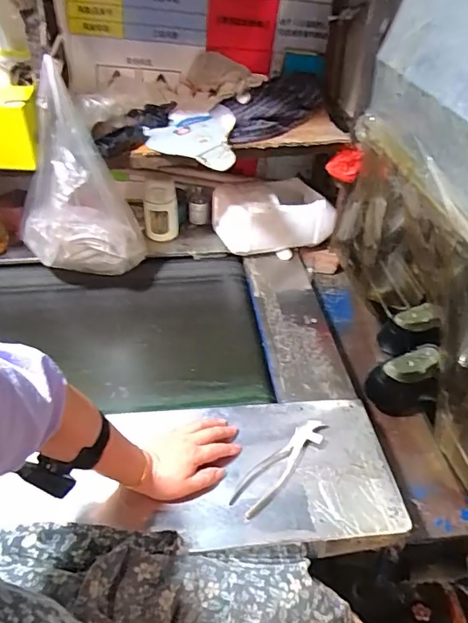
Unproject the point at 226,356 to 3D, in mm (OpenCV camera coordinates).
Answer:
(-14, 83, 906)

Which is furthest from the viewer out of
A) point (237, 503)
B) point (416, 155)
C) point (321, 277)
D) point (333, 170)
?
point (321, 277)

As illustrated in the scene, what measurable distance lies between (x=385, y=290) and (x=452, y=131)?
0.480 metres

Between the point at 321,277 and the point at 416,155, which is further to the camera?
the point at 321,277

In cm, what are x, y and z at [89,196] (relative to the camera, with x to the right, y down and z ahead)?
(-27.8, -22.1, 93.9)

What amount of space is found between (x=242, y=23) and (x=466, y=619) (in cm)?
126.3

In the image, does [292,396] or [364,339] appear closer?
[292,396]

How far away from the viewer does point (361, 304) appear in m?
1.134

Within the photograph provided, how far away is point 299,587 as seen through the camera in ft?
1.911

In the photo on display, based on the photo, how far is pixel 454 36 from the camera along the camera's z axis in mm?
708

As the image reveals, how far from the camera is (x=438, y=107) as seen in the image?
722 millimetres

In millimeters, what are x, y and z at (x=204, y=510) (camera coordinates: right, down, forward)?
(-40, 270, 661)

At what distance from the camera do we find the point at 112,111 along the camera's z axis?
38.91 inches

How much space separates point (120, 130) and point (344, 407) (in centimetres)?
66.9

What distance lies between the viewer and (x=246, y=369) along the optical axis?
88.1 cm

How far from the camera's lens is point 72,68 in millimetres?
1050

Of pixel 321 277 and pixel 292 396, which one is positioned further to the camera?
pixel 321 277

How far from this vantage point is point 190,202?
122.3 centimetres

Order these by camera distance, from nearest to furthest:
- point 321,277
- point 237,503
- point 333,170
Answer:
point 237,503 → point 333,170 → point 321,277

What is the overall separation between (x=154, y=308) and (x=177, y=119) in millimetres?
391

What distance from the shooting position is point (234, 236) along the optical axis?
1146 millimetres

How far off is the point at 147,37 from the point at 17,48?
0.879 feet

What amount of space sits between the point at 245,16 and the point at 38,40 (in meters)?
0.468
